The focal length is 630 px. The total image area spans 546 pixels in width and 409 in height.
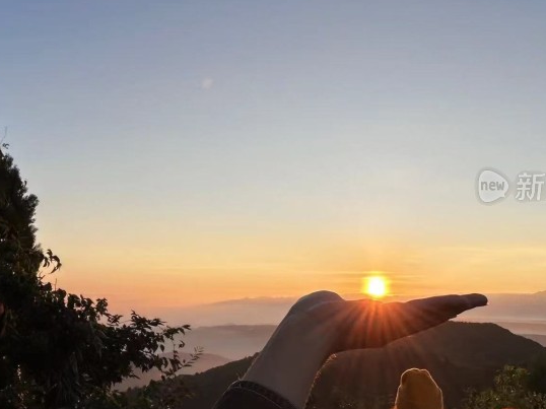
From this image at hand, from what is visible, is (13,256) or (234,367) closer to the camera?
(13,256)

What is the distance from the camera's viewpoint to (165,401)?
36.8ft

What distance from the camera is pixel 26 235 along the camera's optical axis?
13064 millimetres

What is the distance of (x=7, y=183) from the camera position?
1259 centimetres

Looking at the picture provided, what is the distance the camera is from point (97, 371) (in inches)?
433

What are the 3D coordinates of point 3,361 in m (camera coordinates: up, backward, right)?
(-2.43, -10.07, -4.17)

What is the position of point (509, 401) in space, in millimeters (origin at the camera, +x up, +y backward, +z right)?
(-9760, -31291, 11760)

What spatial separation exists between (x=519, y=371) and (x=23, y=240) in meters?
28.0

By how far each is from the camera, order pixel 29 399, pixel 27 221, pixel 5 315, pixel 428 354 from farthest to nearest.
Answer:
pixel 428 354 → pixel 27 221 → pixel 29 399 → pixel 5 315

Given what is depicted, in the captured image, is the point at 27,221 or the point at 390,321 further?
the point at 27,221

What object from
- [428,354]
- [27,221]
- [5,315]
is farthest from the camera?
[428,354]

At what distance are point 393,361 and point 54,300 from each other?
5831 centimetres

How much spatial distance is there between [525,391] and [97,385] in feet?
96.3

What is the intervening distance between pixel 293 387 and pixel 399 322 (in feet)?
0.61

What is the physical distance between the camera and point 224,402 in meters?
0.91

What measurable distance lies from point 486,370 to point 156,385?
55676mm

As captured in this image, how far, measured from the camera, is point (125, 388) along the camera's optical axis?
456 inches

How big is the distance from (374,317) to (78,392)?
9.89m

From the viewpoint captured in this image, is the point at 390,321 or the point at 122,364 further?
the point at 122,364

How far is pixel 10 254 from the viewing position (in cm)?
1029

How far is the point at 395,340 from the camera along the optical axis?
959 mm

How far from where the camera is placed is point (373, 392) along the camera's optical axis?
53.6 meters

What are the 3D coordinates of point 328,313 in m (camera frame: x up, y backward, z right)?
(-0.16, -0.91, 0.08)
